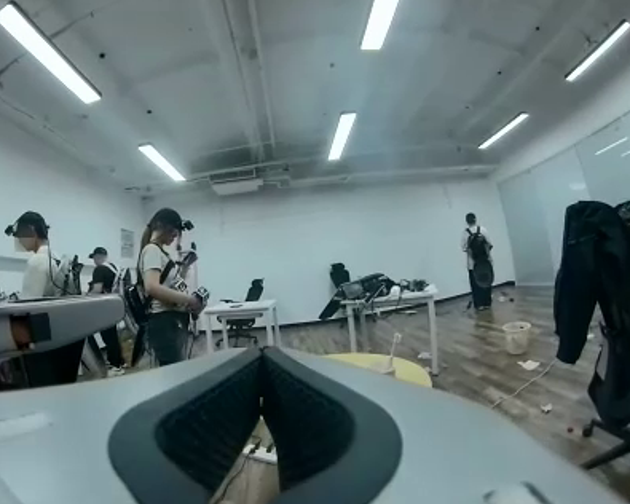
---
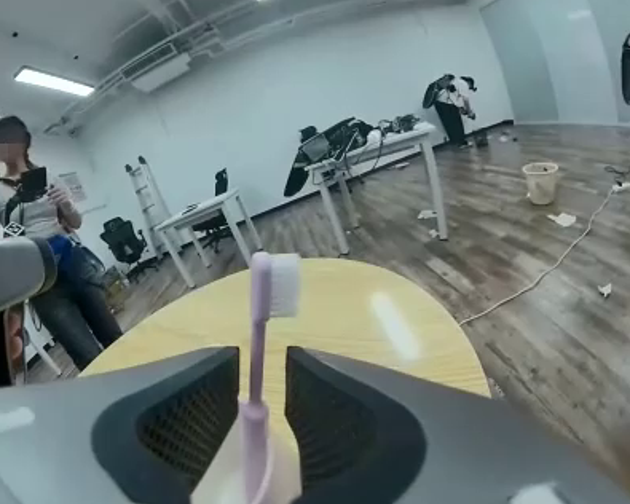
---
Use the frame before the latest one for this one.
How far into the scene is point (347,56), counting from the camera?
Point (347,56) sits about 2.57 metres away.
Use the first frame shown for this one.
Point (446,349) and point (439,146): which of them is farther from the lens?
I think point (439,146).
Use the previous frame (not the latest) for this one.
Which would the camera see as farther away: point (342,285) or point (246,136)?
Point (246,136) sits farther back.
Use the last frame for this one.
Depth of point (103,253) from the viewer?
Looks like 3.23 metres.
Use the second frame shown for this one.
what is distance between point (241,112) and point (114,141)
It's about 2.49 metres.
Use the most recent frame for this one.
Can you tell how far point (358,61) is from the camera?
Somewhere near 3.28 metres.
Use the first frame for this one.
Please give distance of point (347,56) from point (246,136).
1.98 metres or so.
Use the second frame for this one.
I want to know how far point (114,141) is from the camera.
The depth is 3.16 metres.
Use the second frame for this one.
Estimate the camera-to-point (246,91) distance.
The depth is 3.26 metres.
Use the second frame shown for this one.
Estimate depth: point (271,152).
Depth: 3.69 metres.
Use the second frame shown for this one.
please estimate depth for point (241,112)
Close to 3.38 metres.
